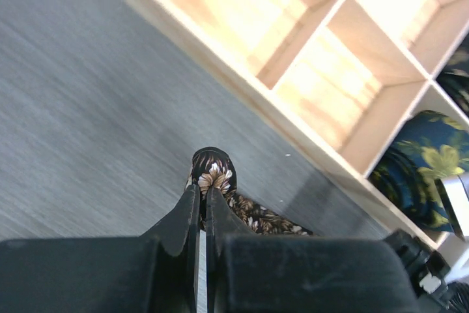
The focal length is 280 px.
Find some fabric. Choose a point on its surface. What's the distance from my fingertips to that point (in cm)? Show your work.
Where the fingertips would meet: at (201, 192), depth ≈ 14.9 cm
Fabric: at (433, 152), depth ≈ 22.8 cm
Forward = object depth - fingertip depth = 22.8 - 14.9 = 7.9 cm
Right of the fingertips ≈ 18.9 cm
Down from the fingertips ≈ -2.2 cm
Straight-line distance = √(forward² + right² + down²) = √(7.9² + 18.9² + (-2.2)²) = 20.6 cm
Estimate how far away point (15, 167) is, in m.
0.22
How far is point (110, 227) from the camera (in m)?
0.24
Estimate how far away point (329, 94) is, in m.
0.27
